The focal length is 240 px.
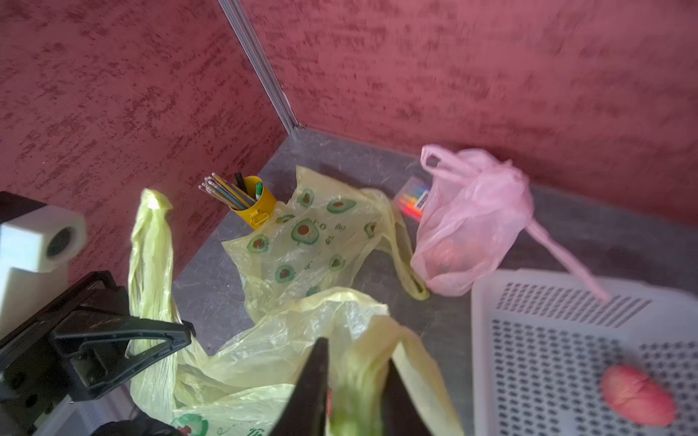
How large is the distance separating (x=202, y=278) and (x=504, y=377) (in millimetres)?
661

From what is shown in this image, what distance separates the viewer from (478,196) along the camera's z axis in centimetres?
36.1

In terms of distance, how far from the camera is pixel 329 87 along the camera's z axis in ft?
2.112

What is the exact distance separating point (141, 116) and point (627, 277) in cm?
95.6

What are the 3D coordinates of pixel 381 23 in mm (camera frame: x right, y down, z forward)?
(67, -322, 443)

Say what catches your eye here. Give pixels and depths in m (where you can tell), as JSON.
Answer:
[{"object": "yellow pencil cup", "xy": [257, 204], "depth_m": 0.546}, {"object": "peach", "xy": [638, 395]}, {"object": "knotted pink bag", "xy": [471, 226], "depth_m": 0.377}]

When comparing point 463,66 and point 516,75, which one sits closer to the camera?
point 516,75

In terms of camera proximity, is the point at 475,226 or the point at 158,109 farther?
the point at 158,109

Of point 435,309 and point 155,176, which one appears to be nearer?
point 435,309

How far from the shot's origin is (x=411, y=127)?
59.9 centimetres

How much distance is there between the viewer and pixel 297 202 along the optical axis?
1.915 feet

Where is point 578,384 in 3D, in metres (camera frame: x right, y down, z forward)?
(0.342, 0.233, 0.358)

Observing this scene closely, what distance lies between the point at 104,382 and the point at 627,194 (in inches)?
30.12

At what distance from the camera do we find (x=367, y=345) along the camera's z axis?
3.17 inches

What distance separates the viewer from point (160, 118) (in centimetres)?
54.5

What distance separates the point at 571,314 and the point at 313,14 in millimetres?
679

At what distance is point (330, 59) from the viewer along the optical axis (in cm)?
57.0

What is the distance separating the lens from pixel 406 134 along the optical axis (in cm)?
62.8
